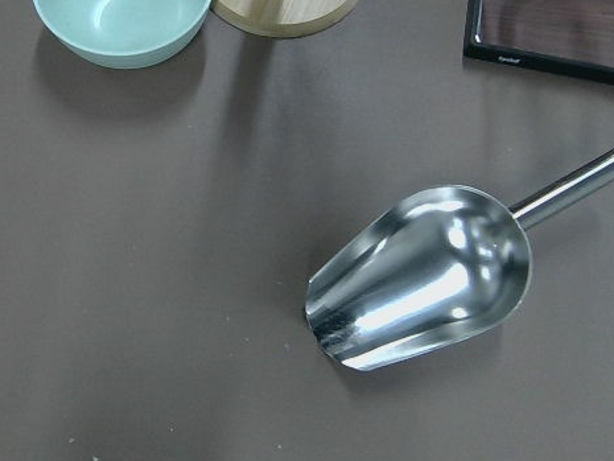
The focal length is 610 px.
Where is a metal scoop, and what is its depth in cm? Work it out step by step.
Location: (433, 275)
Endpoints: (456, 186), (501, 322)
Apparent size = √((501 - 456)² + (322 - 186)²) = 143 px
True size ≈ 9.2 cm
Distance = focal length · true size / apparent size = 610 · 9.2 / 143 = 39.2 cm
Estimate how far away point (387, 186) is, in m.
0.459
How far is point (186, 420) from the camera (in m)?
0.404
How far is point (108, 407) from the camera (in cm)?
40.6
